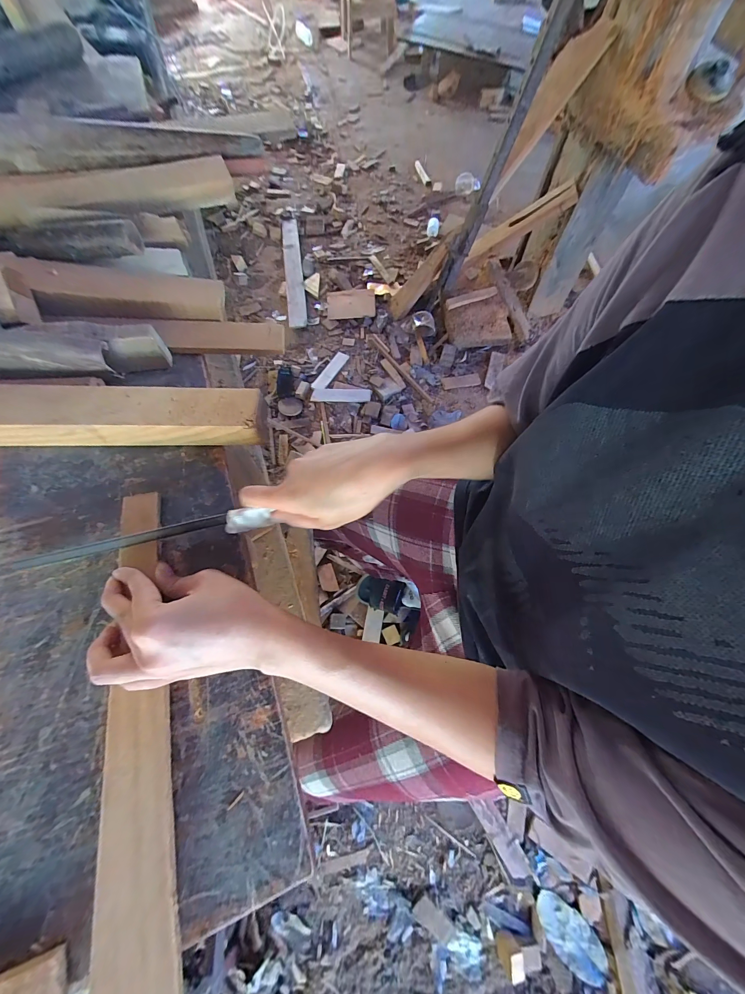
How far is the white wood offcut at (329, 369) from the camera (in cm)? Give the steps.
Edges: (345, 353), (316, 390)
Actual size ≈ 17.5 cm
Size in pixels = √((345 - 316)² + (390 - 353)²) = 47 px
Focal length ≈ 320 px
Depth = focal length × actual size / size in pixels = 320 × 17.5 / 47 = 119.1 cm
